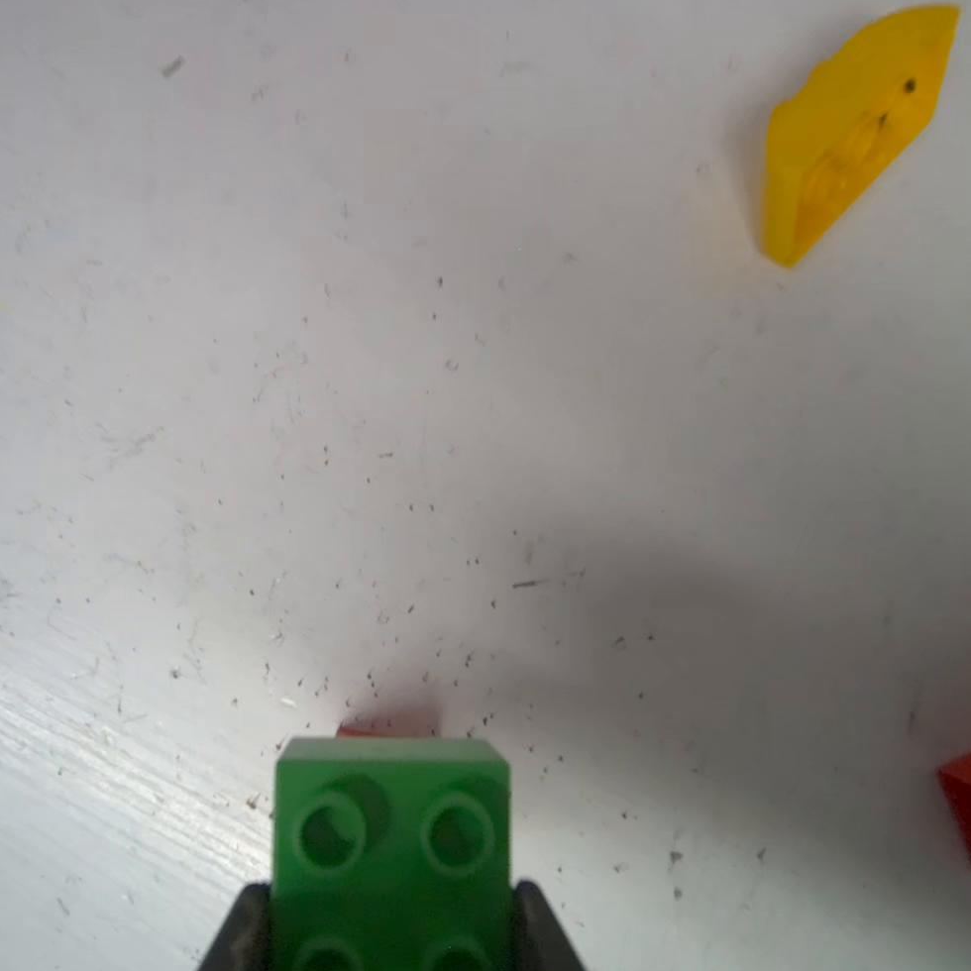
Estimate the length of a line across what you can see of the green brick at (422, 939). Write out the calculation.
Real size ≈ 2.9 cm
Opposite edges: (272, 938), (508, 940)
Apparent size = sqrt((508 - 272)^2 + (940 - 938)^2) = 236 px
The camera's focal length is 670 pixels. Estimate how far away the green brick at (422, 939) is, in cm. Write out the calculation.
Depth = focal length * real size / apparent size = 670 * 2.9 / 236 = 8.2 cm
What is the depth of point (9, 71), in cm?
21.1
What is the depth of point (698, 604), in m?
0.20
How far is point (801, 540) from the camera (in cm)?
20.4
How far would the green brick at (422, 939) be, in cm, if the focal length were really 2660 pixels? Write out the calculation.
Depth = focal length * real size / apparent size = 2660 * 2.9 / 236 = 32.7 cm
